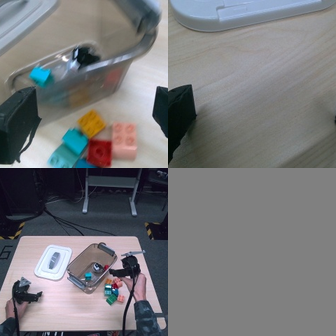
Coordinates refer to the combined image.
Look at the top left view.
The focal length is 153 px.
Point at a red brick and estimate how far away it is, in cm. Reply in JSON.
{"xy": [99, 152], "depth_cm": 20.3}
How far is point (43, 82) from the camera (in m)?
0.246
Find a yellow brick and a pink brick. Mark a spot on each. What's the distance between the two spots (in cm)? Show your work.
Yellow brick: at (92, 123), depth ~ 22.0 cm
Pink brick: at (124, 136), depth ~ 20.7 cm
Offset across the image ~ 4.5 cm
Depth offset = 22.0 - 20.7 = 1.3 cm
Distance = sqrt(offset across the image**2 + depth offset**2) = sqrt(4.5**2 + 1.3**2) = 4.7 cm
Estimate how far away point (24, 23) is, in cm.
34.5
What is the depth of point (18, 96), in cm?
7.9
